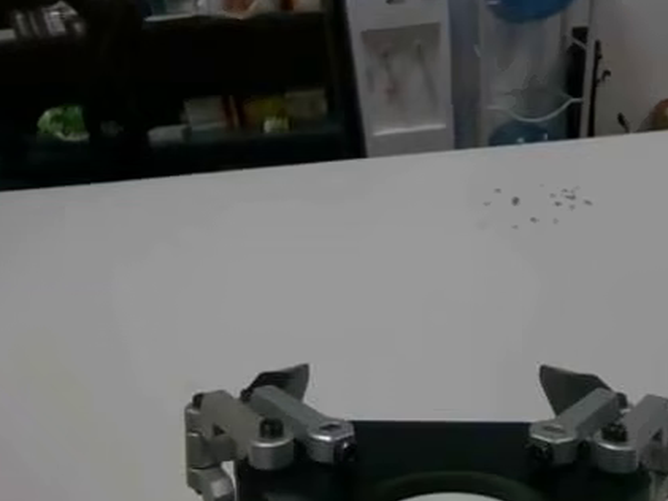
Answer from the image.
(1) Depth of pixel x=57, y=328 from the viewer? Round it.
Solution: 18 inches
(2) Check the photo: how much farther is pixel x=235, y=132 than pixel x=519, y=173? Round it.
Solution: 54 inches
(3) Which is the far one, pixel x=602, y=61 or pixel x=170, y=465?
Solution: Pixel x=602, y=61
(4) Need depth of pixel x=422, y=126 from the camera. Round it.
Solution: 66 inches
